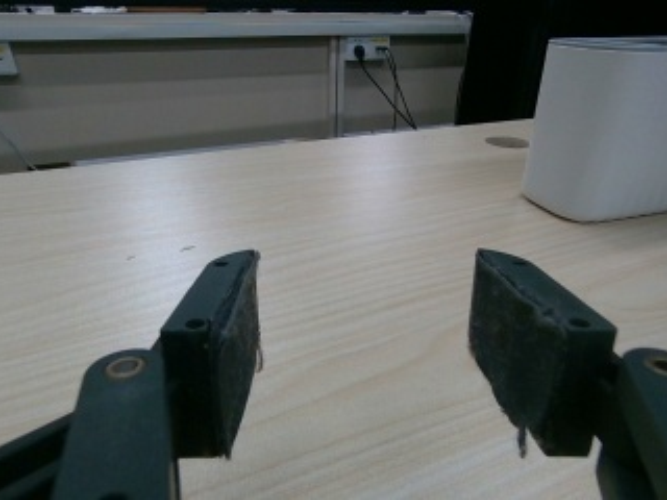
Depth of the surface at [653, 109] from the viewer in centimeters?
27.0
how far away is the surface at [7, 240] from the surface at [236, 113]
I need it in centimeters.
133.2
How far does the camera sit from the holder at [643, 126] in centimeters?
27.5
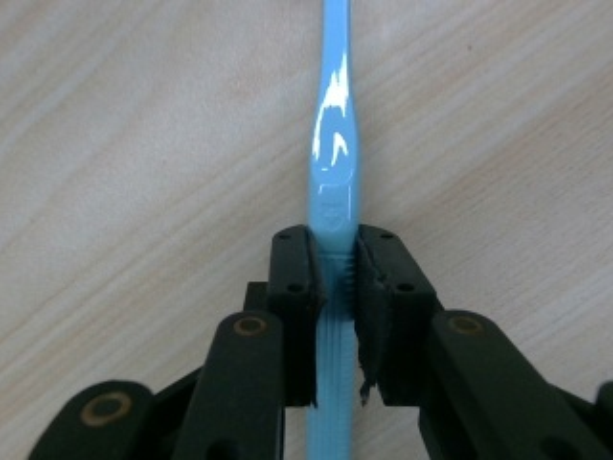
Depth of the blue toothbrush at [334, 161] from the viewer in centimeters?
9.0
how far away is the surface at [470, 100] from the blue toothbrush at [334, 161]
I need it in centimeters.
4.6
How far does the camera sit from the surface at [470, 100] in centimeters?
11.0
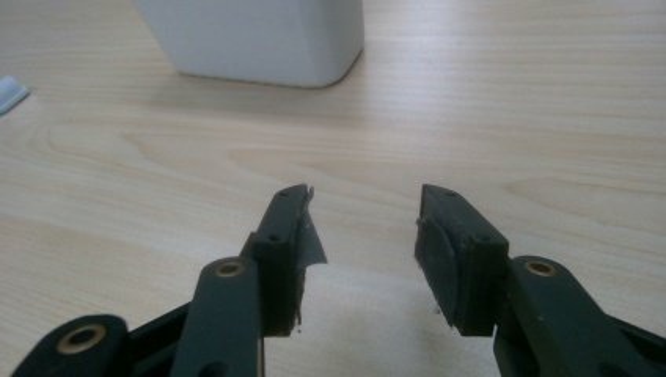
Depth of the holder at [259, 40] from the viewer in centimeters?
20.5
how far away is the surface at [391, 330] from the holder at [259, 40]
I need it in centimeters.
17.5
How far does the camera sit from the surface at [567, 99] in centimeters?
18.6
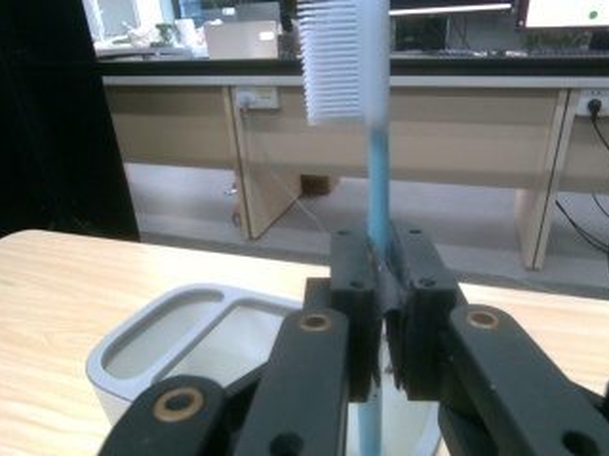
Depth of the surface at [8, 132] from the viewer in centimeters?
127.4
how far away is the surface at [267, 314] from the surface at [429, 44]
I need it in centimeters.
184.6
How far does the camera sit from the surface at [101, 413] in centimeters?
29.8
